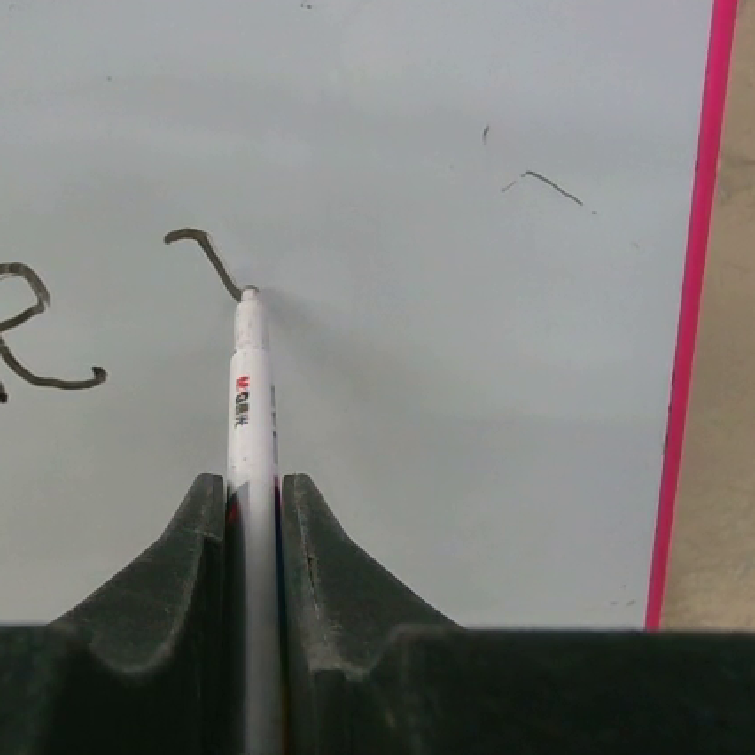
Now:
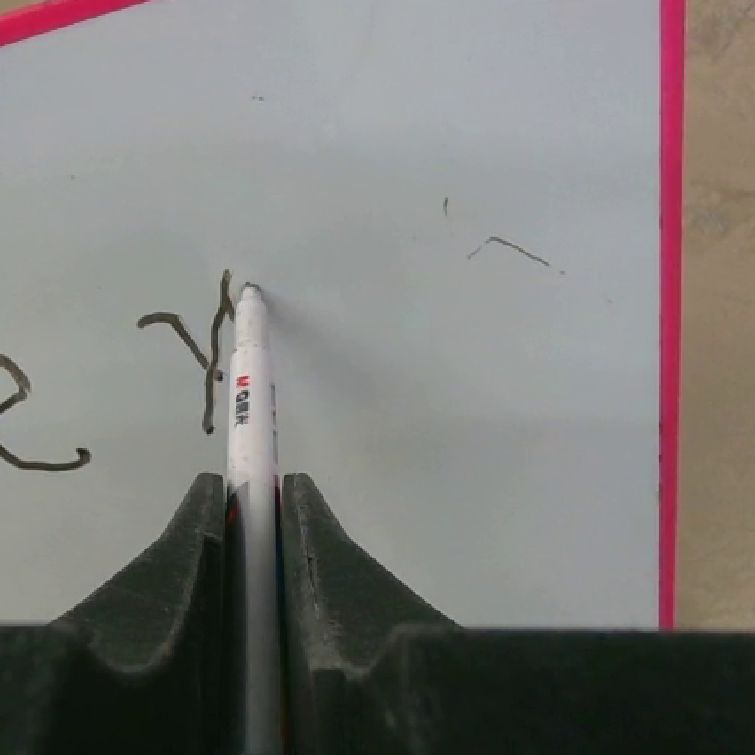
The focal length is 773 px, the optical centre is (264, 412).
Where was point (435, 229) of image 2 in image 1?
[470, 155]
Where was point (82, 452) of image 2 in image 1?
[97, 371]
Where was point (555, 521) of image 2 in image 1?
[561, 464]
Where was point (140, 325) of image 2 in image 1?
[167, 240]
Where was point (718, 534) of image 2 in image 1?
[704, 493]
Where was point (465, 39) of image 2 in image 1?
out of view
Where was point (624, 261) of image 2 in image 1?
[653, 201]
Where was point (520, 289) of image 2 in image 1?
[548, 224]
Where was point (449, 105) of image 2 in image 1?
[495, 25]
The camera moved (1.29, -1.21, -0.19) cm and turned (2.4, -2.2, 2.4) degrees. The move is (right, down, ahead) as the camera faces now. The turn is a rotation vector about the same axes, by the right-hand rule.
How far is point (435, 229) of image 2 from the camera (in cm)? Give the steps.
Match in image 1: (470, 155)
Lens distortion: small
With the camera's turn undone = (470, 155) rotated by (-2.4, 2.2, -2.4) degrees = (489, 179)
Parallax in x = 489 − 435 = 54 px
Pixels from centre = 489 − 264 = 225 px
Depth = (focal length × move right − pixels from centre × move ahead) / parallax = (773 × 1.29 − 225 × (-0.19)) / 54 = (997.17 − (-42.75)) / 54 = 1039.92 / 54 = 19.3 cm
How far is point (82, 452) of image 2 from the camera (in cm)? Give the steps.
Match in image 1: (97, 371)
Lens distortion: small
With the camera's turn undone = (97, 371) rotated by (-2.4, 2.2, -2.4) degrees = (127, 410)
Parallax in x = 127 − 82 = 45 px
Pixels from centre = 127 − 264 = -137 px
Depth = (focal length × move right − pixels from centre × move ahead) / parallax = (773 × 1.29 − (-137) × (-0.19)) / 45 = (997.17 − 26.03) / 45 = 971.14 / 45 = 21.6 cm
